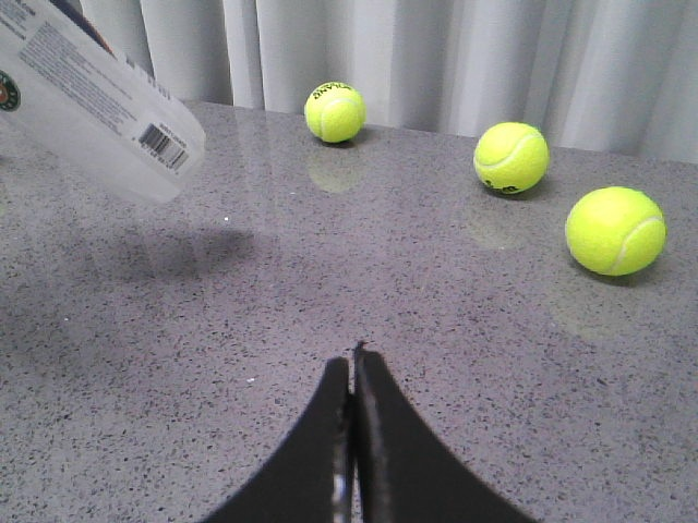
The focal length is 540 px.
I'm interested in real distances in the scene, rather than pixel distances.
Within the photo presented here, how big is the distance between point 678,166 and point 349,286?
0.41 meters

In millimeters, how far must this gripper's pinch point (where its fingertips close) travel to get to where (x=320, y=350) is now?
236

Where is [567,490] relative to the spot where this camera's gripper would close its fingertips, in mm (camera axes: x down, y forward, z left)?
(89, 154, -108)

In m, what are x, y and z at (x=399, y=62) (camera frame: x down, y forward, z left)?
(-0.216, 0.625, -0.063)

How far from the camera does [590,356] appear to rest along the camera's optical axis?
0.35 m

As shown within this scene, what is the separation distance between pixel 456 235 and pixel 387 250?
2.54 inches

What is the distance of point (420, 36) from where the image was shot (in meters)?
0.61

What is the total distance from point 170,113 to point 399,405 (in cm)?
29.9

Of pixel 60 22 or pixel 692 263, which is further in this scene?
pixel 692 263

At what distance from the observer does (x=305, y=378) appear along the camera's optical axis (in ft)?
1.08

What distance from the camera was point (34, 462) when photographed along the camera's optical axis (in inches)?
11.08

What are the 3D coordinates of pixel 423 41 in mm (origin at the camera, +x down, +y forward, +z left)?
(-238, 620, -90)

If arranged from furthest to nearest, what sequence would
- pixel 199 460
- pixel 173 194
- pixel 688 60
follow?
pixel 688 60 > pixel 173 194 > pixel 199 460

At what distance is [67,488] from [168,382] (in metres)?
0.07

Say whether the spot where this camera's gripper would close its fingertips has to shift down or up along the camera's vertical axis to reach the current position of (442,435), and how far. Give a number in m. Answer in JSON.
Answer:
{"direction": "down", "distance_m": 0.071}

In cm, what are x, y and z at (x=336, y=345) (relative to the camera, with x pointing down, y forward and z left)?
(6.4, 35.3, 0.6)

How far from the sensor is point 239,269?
42.2 centimetres

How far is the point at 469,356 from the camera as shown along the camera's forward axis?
34.5cm

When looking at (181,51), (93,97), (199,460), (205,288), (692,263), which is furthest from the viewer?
(181,51)

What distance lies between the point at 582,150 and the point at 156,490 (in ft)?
1.81

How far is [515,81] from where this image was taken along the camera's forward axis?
0.61 meters

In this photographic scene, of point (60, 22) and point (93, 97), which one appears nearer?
point (60, 22)

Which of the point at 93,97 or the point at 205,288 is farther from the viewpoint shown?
the point at 205,288

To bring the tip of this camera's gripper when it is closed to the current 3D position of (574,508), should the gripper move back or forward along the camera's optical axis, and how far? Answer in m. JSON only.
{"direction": "forward", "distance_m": 0.146}

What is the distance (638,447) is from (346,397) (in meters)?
0.27

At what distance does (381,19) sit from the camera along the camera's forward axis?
609 millimetres

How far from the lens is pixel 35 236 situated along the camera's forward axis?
0.46 meters
